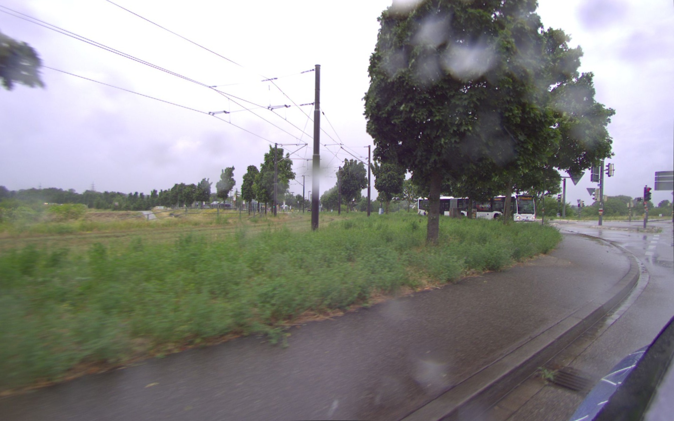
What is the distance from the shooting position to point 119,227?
15895 millimetres

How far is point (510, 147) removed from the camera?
8.11m

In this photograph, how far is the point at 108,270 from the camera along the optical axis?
4.98 meters

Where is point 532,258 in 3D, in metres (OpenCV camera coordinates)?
(4.77, 1.20, 8.31)

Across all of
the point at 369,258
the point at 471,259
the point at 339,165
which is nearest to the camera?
the point at 471,259

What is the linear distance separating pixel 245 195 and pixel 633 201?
59052 millimetres

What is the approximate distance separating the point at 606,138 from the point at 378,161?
1117 cm

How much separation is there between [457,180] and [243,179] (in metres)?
52.8

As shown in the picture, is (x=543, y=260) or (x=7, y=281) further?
(x=543, y=260)

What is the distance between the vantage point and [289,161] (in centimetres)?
4275

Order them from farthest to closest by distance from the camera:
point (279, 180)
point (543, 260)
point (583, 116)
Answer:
point (279, 180), point (583, 116), point (543, 260)

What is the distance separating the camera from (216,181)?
72218mm

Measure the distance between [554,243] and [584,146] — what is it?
7178 millimetres

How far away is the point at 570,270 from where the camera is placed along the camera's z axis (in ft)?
23.5

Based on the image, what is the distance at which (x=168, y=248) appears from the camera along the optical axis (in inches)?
295

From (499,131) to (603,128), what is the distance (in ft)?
38.0

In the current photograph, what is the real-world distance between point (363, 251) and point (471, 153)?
3464 mm

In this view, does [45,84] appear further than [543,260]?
No

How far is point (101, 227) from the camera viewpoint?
49.4 ft

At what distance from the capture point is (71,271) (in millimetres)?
5331

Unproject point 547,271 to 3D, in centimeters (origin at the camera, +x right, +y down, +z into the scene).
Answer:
(432, 125, 699)

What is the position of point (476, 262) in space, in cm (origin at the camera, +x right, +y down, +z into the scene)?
(283, 105, 683)

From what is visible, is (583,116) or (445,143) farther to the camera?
(583,116)
